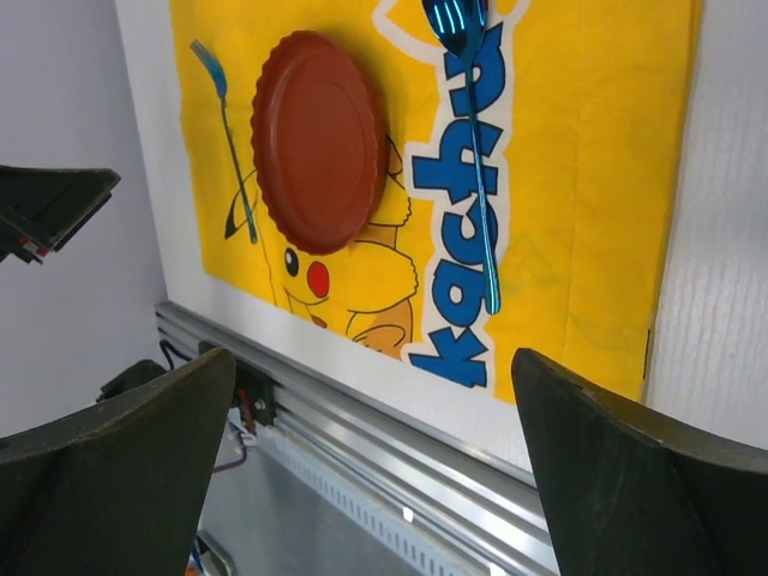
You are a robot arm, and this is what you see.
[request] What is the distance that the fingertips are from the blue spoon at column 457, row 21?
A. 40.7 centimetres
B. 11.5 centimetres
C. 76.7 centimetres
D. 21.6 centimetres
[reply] D.
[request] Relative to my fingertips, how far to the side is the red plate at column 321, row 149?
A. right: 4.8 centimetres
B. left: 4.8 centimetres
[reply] B.
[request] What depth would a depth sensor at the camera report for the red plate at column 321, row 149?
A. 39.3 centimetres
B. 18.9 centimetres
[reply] A.
